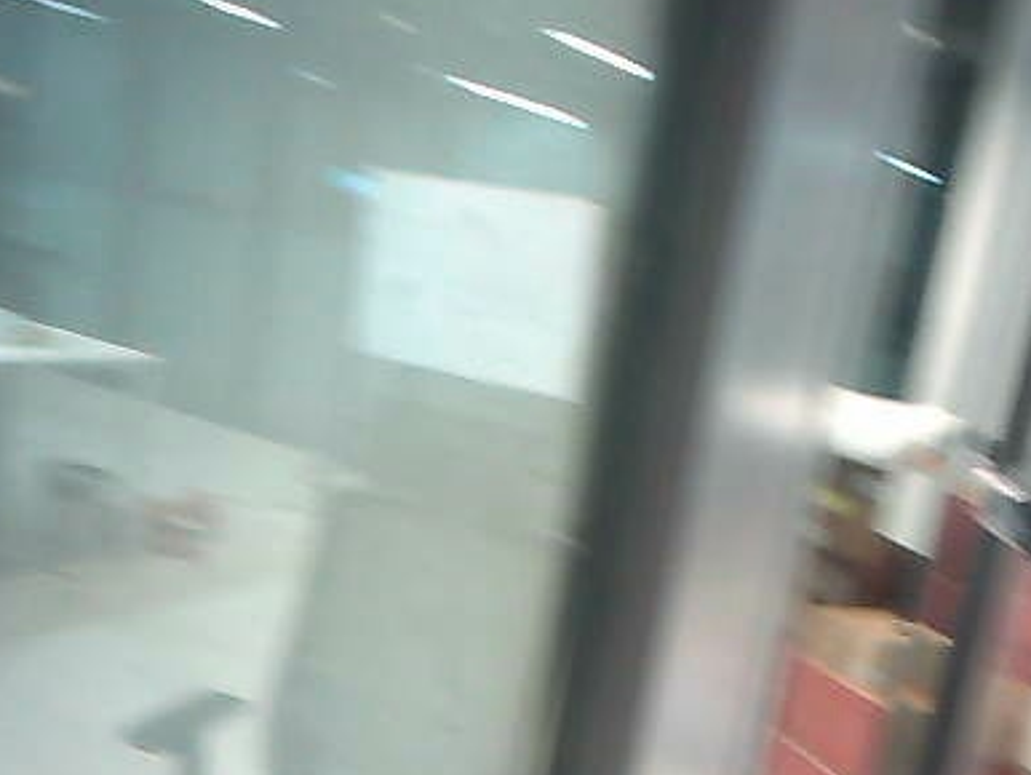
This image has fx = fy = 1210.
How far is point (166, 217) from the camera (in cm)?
75.0
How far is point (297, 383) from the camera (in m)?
0.764
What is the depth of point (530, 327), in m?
0.795
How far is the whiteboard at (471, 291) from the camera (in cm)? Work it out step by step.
Real span ≈ 12.0 cm
Edges: (459, 376), (487, 185)
Span in pixels = sqrt((487 - 459)^2 + (376 - 185)^2) = 193 px
Depth = focal length * real span / span in pixels = 1210 * 12.0 / 193 = 75.2 cm
